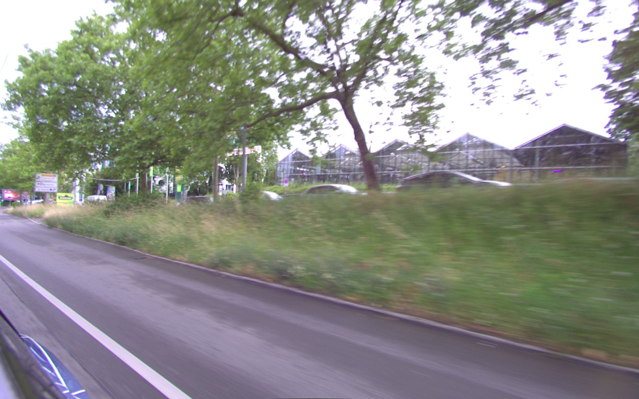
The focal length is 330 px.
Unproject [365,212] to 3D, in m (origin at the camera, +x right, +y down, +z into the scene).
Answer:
(1.47, 0.40, 9.59)

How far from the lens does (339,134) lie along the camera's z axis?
15.4 meters

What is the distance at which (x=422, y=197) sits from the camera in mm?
8931

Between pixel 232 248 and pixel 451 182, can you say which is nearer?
pixel 232 248

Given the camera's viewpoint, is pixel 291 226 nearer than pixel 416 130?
Yes

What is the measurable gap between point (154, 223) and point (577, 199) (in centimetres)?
1365

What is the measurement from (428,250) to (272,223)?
576 cm

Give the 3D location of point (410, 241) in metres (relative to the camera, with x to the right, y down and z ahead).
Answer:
(2.12, 0.92, 7.33)

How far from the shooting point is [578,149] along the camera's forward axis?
26387mm

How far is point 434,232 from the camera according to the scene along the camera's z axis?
7.25 meters

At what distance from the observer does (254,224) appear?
36.6 ft

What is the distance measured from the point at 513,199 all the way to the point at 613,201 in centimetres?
168

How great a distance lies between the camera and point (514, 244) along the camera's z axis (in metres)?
6.22

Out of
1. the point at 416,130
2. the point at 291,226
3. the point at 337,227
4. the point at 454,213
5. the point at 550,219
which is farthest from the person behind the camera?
the point at 416,130

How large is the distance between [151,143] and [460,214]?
16.8 m

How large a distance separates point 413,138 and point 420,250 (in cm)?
849

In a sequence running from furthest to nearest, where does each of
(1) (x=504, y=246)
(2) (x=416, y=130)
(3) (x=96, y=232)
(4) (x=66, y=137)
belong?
(4) (x=66, y=137) → (3) (x=96, y=232) → (2) (x=416, y=130) → (1) (x=504, y=246)

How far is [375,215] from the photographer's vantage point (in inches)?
363

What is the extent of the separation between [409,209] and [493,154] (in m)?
25.9

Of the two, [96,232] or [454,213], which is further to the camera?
[96,232]

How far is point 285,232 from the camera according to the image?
379 inches

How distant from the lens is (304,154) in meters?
37.0

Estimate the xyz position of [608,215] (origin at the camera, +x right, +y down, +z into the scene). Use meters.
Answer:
(5.49, 0.31, 6.19)
